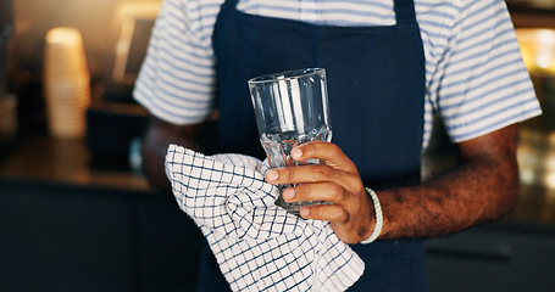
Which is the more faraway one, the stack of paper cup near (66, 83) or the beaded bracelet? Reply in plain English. The stack of paper cup, it's more distant.
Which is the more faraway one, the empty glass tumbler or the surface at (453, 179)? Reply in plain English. The surface at (453, 179), it's more distant.
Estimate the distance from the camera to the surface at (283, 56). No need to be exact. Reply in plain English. Roughly 1174 millimetres from the viewpoint.
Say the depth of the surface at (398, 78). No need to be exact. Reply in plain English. Somewhere near 1165 millimetres.
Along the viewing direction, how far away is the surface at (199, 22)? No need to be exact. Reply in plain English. 1203 millimetres.
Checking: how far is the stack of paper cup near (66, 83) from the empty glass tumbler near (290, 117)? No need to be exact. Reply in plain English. It's about 1027 millimetres.
